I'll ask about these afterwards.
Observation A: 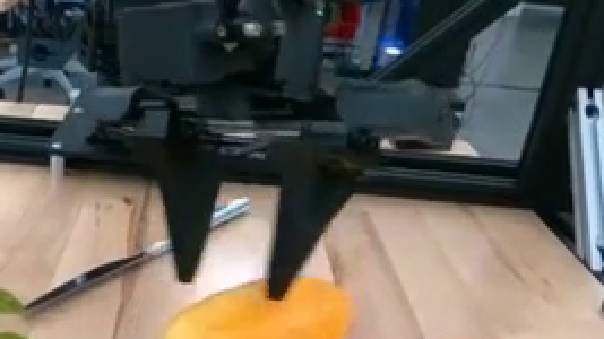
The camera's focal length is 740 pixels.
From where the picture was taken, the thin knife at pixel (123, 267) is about 466 millimetres away.
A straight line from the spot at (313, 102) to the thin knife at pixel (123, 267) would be 212 millimetres long.
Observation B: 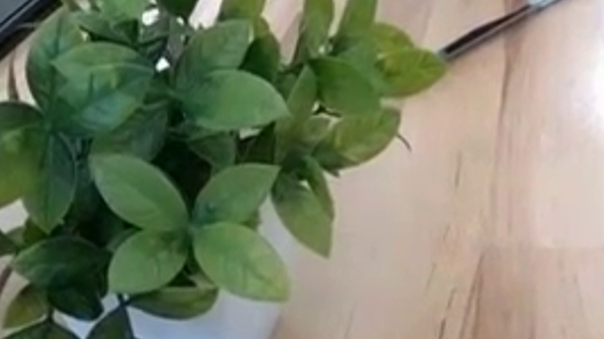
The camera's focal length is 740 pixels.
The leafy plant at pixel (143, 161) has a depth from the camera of 169 millimetres.
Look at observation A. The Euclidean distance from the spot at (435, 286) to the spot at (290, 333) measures 178 millimetres.
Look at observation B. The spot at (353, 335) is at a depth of 272 millimetres.
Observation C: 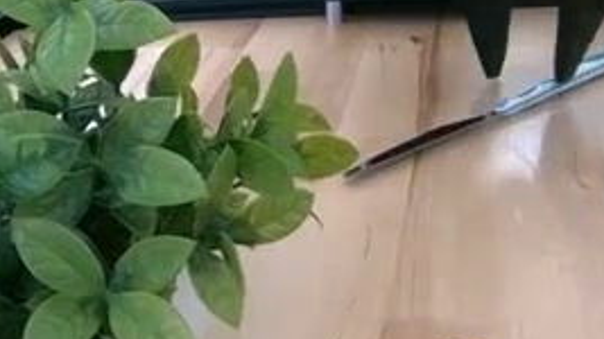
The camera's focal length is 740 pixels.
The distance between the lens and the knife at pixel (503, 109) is 465 millimetres.
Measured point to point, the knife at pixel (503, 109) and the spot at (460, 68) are 68 millimetres apart.
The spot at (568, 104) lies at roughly 467 millimetres from the camera.
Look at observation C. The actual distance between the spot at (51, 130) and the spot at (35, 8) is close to 32 millimetres.
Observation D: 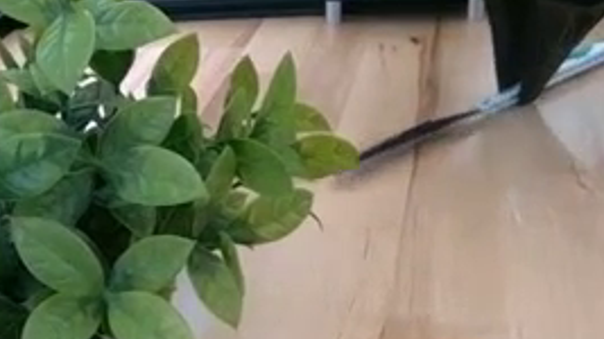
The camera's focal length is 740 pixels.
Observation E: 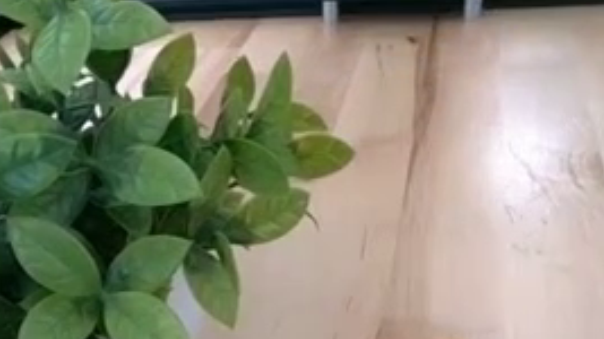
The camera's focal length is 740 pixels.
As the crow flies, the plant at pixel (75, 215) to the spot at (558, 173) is 289 millimetres.
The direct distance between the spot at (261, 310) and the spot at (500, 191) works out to 144 millimetres.
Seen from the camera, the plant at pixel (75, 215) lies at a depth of 177 millimetres.
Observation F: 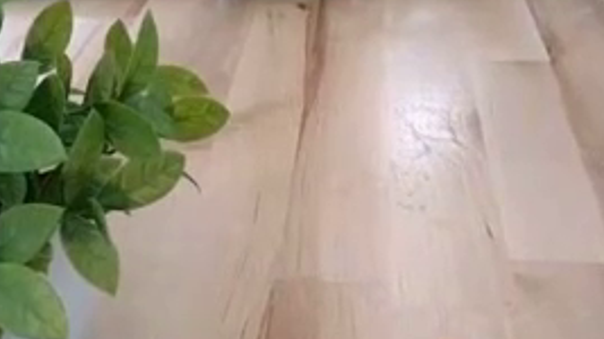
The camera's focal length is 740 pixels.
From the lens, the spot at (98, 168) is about 188 millimetres away.
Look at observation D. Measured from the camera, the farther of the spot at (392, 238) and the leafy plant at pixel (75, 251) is the spot at (392, 238).
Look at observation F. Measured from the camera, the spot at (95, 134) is 185 millimetres away.
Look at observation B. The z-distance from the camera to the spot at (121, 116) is 160 millimetres.
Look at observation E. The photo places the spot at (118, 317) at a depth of 169 millimetres.
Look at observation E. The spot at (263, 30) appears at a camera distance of 619 millimetres.
